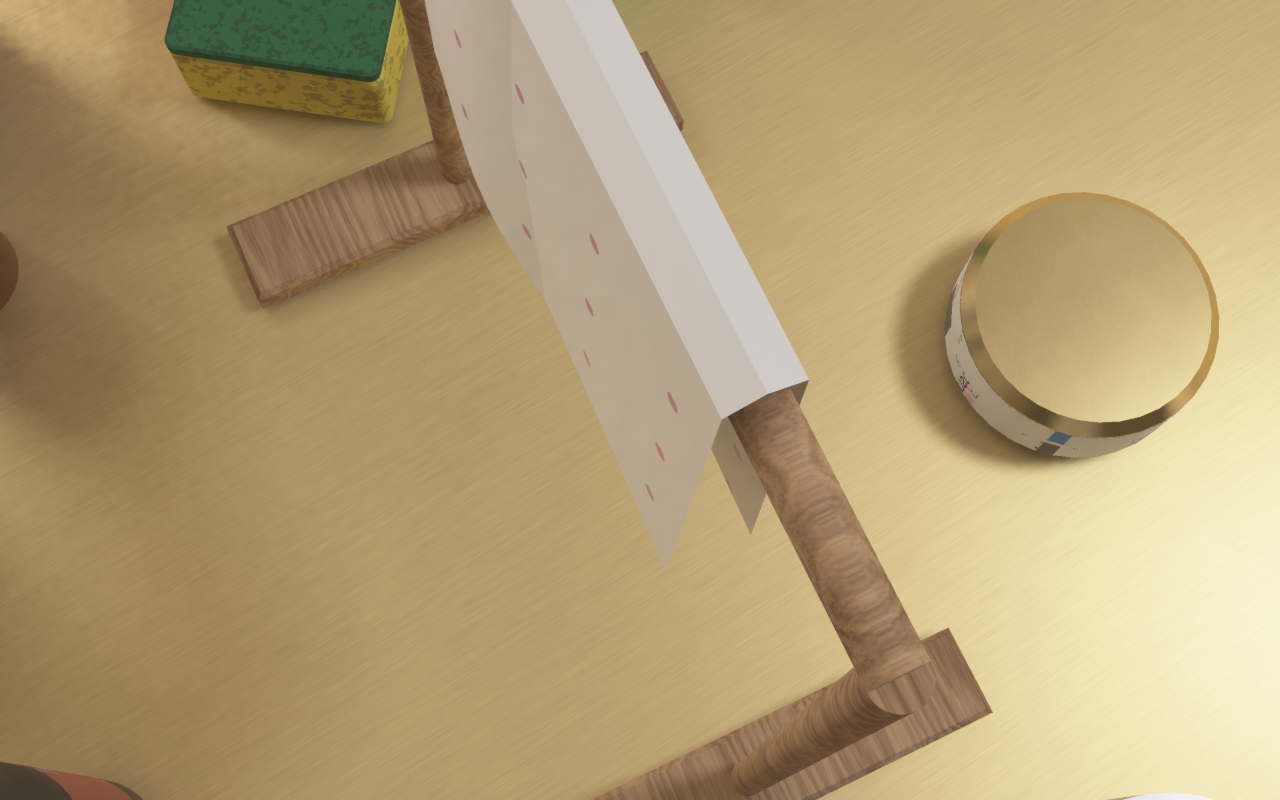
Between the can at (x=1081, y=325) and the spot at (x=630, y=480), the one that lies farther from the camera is the can at (x=1081, y=325).
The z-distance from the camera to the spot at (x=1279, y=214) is 22.8 inches.
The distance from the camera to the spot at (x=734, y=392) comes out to 9.6 inches.
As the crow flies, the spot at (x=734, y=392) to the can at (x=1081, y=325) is 12.3 inches.
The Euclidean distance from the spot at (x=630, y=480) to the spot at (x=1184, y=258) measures 10.4 inches.
